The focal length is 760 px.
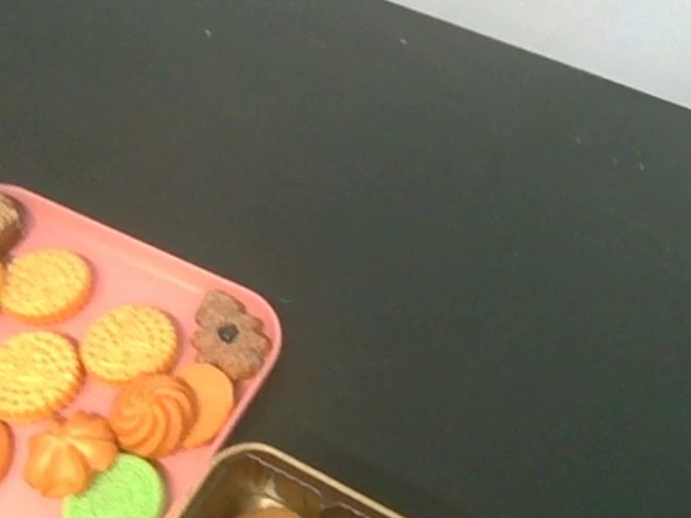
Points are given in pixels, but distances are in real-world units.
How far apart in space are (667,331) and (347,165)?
0.222 m

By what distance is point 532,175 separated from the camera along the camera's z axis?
51.2 cm

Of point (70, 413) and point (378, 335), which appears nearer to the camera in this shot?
point (70, 413)

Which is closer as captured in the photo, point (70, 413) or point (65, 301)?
point (70, 413)

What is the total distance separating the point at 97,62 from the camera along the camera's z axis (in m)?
0.555

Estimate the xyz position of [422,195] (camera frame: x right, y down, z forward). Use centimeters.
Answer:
(5.1, -4.2, 49.2)

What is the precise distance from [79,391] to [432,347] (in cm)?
18.4

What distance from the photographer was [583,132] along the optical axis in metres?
0.546

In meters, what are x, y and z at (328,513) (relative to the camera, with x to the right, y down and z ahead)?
(-0.007, 0.102, 0.307)

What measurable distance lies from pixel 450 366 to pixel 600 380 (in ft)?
0.271

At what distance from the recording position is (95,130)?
508 millimetres

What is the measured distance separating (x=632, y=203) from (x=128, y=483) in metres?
0.356

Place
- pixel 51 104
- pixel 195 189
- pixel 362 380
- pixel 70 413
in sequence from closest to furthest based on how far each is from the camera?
pixel 70 413
pixel 362 380
pixel 195 189
pixel 51 104

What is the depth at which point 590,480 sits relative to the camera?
1.227ft

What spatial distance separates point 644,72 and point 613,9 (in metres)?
0.058

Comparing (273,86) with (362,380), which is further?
(273,86)

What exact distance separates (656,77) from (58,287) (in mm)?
467

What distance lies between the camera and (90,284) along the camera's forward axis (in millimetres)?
416

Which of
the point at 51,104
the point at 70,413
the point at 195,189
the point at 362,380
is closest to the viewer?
the point at 70,413

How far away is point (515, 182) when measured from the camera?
1.658ft

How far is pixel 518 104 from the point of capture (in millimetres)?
560

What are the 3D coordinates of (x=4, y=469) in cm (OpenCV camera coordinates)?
(-15.5, 9.6, 34.9)

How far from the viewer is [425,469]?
37.1 cm
